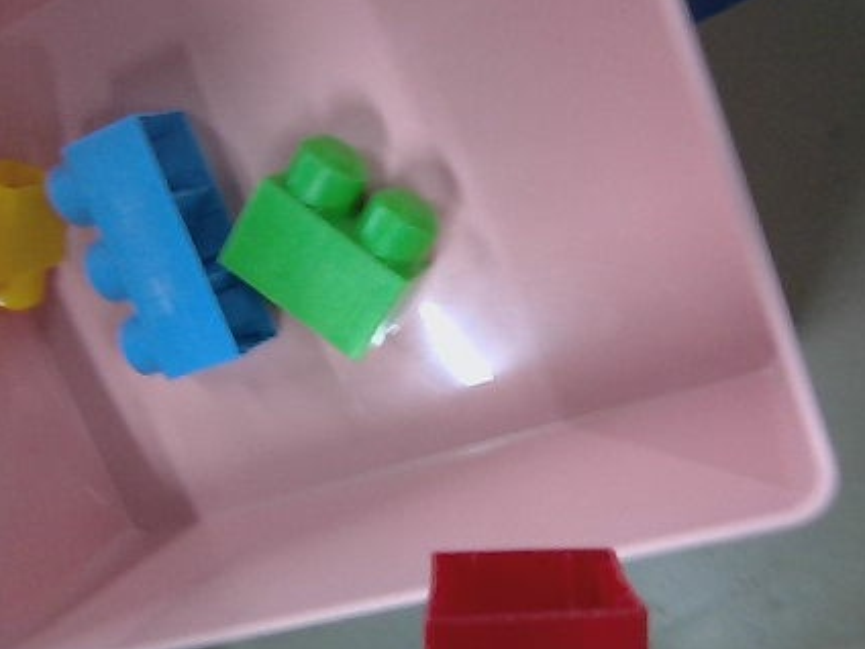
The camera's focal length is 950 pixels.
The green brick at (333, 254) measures 6.4 cm across.
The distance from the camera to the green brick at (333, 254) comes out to 33.6 cm.
